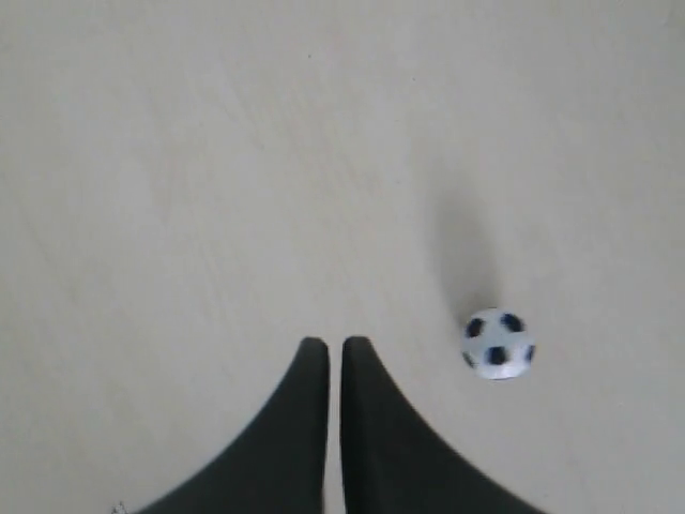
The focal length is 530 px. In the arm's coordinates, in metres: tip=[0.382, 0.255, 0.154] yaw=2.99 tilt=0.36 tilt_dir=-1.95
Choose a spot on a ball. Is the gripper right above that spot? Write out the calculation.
Ball: pixel (499, 344)
Spot straight below the gripper: (307, 292)
Offset right in the image ≈ 0.097 m
Offset up in the image ≈ -0.023 m
Image right, in the arm's axes = (cos(yaw), sin(yaw)) = (cos(2.99), sin(2.99)) = (-0.989, 0.151)
Image up, in the arm's axes = (-sin(yaw), cos(yaw)) = (-0.151, -0.989)
Move = offset right · image right + offset up · image up = 0.097 · (-0.989, 0.151) + (-0.023) · (-0.151, -0.989) = (-0.092, 0.037) m
Goal = tip + move = (0.382, 0.255) + (-0.092, 0.037) = (0.290, 0.292) m
Distance to move = √((-0.092)² + 0.037²) = 0.099 m
Lined up (within 0.02 m)? 0.099 ≥ 0.02, so no
